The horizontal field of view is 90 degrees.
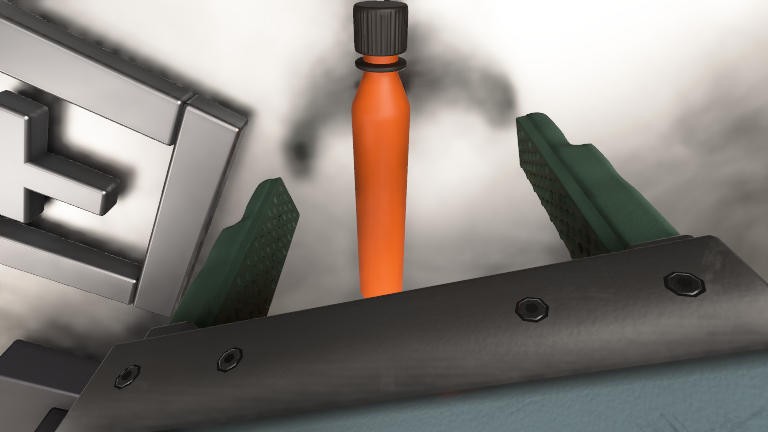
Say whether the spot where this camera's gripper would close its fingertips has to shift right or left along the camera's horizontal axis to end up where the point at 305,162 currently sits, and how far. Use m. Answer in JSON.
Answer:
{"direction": "left", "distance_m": 0.040}

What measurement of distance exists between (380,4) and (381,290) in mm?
121

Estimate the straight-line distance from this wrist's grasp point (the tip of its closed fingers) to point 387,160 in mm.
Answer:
8

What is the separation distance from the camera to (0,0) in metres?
0.132

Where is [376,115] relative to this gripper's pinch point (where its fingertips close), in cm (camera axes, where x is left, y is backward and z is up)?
(0.8, 1.7, 1.7)

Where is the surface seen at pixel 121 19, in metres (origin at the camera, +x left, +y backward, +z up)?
(0.093, -0.137, 0.070)

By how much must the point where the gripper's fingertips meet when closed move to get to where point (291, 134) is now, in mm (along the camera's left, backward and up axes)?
(45, -11, 16)

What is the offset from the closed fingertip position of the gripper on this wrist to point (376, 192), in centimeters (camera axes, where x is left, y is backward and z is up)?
(0.9, -0.1, -0.9)

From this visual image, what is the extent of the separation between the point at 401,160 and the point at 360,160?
0.052ft

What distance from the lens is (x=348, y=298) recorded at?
0.726 feet

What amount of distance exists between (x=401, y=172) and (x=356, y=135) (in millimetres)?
23

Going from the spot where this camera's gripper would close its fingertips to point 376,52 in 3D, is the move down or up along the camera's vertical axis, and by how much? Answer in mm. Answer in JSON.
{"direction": "up", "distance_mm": 35}

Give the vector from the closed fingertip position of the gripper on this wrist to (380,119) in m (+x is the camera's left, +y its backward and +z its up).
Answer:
(0.007, 0.016, 0.016)

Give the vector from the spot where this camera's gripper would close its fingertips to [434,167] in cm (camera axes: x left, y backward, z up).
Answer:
(-1.7, -1.9, 0.4)

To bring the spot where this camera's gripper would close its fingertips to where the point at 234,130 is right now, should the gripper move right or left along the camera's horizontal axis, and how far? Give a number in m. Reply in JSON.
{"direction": "left", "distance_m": 0.063}

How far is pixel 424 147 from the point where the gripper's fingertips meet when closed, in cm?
2.1

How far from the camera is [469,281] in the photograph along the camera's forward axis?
0.215 feet

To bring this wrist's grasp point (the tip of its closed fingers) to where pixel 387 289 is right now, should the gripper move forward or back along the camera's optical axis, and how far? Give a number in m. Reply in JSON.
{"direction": "forward", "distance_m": 0.034}

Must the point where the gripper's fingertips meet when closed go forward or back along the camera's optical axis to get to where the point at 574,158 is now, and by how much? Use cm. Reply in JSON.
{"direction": "back", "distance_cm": 4.5}

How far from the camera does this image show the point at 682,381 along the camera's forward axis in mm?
44
